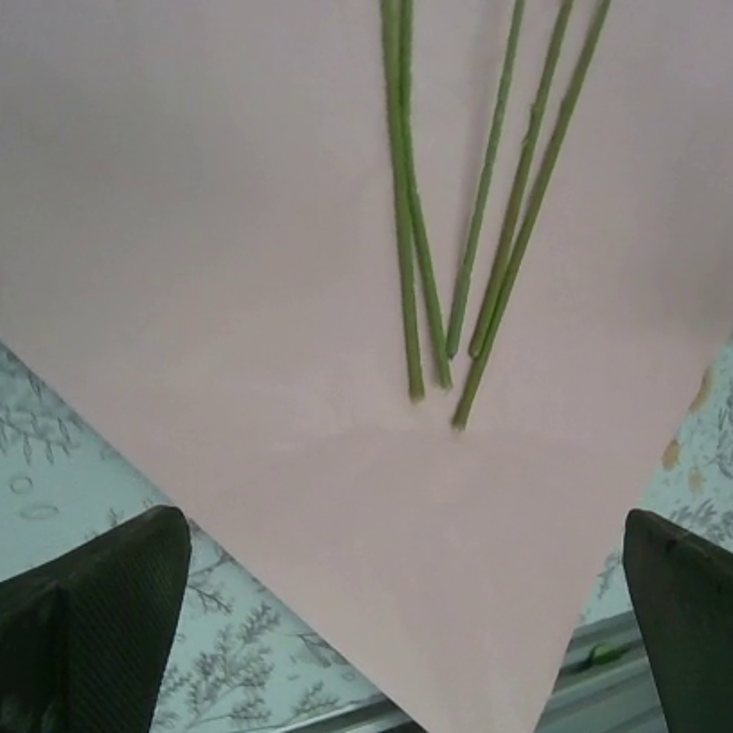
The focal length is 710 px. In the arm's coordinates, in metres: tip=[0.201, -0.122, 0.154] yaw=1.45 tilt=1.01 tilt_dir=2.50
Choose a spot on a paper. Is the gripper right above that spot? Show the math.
Paper: at (146, 187)
Going straight down, the gripper lands at: (169, 471)
Offset right in the picture ≈ -0.009 m
Offset up in the picture ≈ 0.102 m
Picture right, in the arm's axes = (cos(yaw), sin(yaw)) = (cos(1.45), sin(1.45)) = (0.121, 0.993)
Picture up, in the arm's axes = (-sin(yaw), cos(yaw)) = (-0.993, 0.121)
Move = offset right × picture right + offset up × picture up = -0.009 × (0.121, 0.993) + 0.102 × (-0.993, 0.121) = (-0.102, 0.003) m
Target = tip + move = (0.201, -0.122) + (-0.102, 0.003) = (0.099, -0.119) m
Length of the move = √((-0.102)² + 0.003²) = 0.102 m
Lined up (within 0.02 m)? 0.102 ≥ 0.02, so no
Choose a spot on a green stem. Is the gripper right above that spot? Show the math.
Green stem: at (570, 99)
Going straight down, the gripper lands at: (169, 471)
Offset right in the picture ≈ 0.211 m
Offset up in the picture ≈ 0.185 m
Picture right, in the arm's axes = (cos(yaw), sin(yaw)) = (cos(1.45), sin(1.45)) = (0.121, 0.993)
Picture up, in the arm's axes = (-sin(yaw), cos(yaw)) = (-0.993, 0.121)
Move = offset right × picture right + offset up × picture up = 0.211 × (0.121, 0.993) + 0.185 × (-0.993, 0.121) = (-0.158, 0.232) m
Target = tip + move = (0.201, -0.122) + (-0.158, 0.232) = (0.043, 0.110) m
Length of the move = √((-0.158)² + 0.232²) = 0.281 m
Lined up (within 0.02 m)? 0.281 ≥ 0.02, so no
